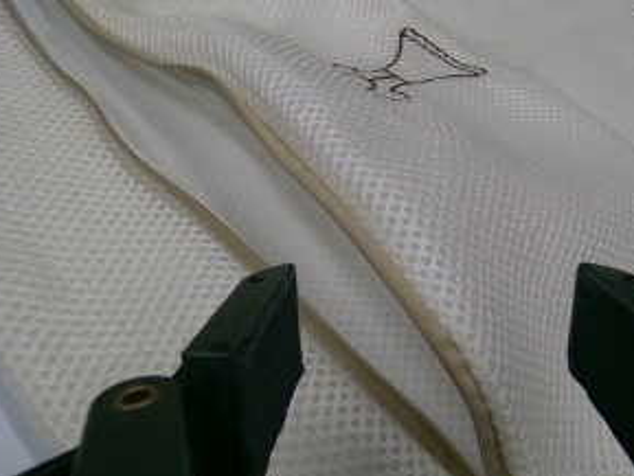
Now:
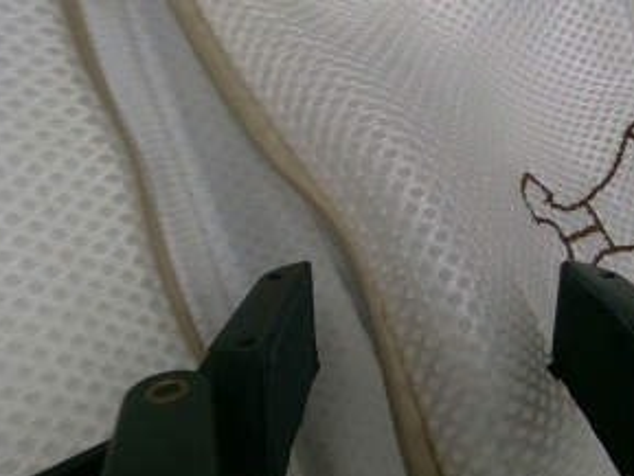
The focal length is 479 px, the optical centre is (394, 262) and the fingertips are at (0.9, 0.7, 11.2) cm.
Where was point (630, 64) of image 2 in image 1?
[391, 5]
